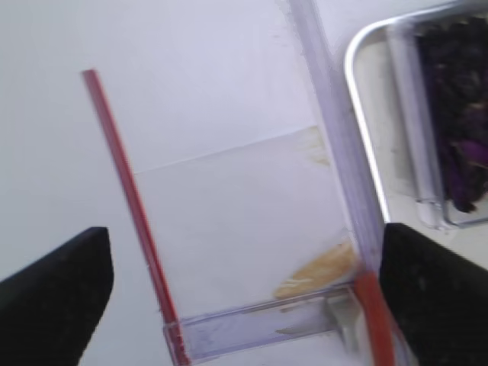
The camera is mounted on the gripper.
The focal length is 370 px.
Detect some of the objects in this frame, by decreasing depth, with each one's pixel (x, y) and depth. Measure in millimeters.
1. red plastic part: [367, 288], 285 mm
2. red stick: [92, 81], 284 mm
3. white plastic tray: [369, 73], 278 mm
4. clear plastic box: [402, 31], 262 mm

